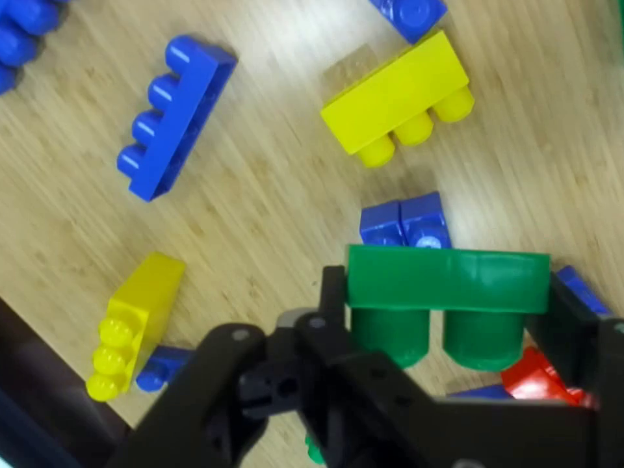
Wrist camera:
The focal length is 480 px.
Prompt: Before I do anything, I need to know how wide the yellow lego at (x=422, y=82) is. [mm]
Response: about 58 millimetres

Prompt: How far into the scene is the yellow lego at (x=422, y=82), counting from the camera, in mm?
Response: about 313 millimetres

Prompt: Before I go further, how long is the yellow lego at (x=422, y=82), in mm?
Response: about 94 millimetres

